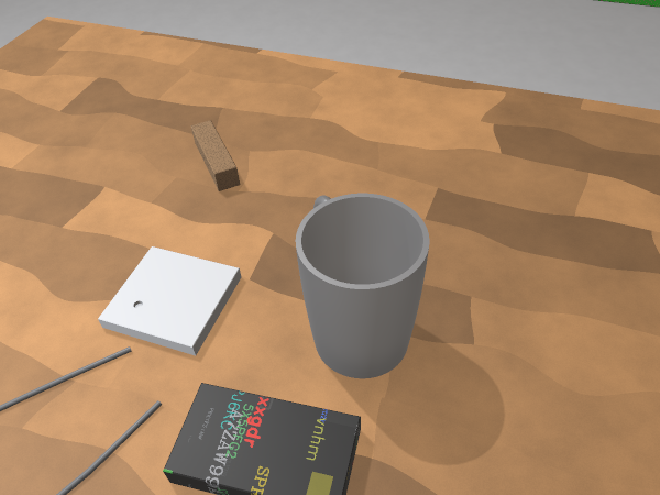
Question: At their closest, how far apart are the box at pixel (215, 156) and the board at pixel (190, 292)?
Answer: 9.3 cm

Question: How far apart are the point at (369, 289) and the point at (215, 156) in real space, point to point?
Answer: 29.0 cm

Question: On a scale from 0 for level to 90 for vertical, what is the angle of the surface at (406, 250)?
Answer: 88 degrees

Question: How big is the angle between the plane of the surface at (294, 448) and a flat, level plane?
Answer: 0 degrees

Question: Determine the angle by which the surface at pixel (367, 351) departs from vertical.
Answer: 4 degrees

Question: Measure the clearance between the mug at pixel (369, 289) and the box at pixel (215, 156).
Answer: 14.0 cm

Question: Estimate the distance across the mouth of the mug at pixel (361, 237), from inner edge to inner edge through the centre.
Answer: 7.6 cm

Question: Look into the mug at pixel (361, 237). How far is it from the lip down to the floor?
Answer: 10.3 cm

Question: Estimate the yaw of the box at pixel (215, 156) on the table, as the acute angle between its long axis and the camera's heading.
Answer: 22 degrees

